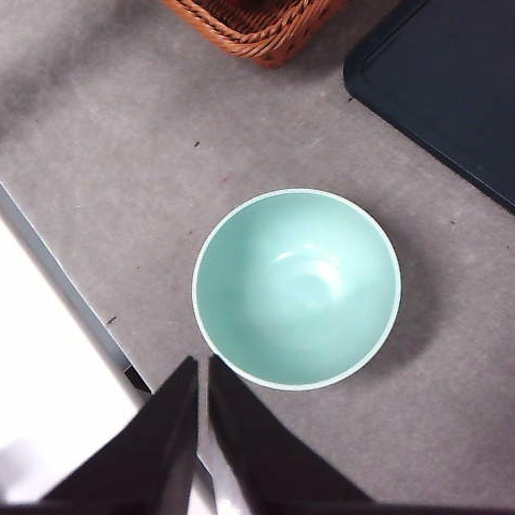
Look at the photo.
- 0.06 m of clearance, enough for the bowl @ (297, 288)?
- No.
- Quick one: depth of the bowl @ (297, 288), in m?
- Roughly 0.328 m.
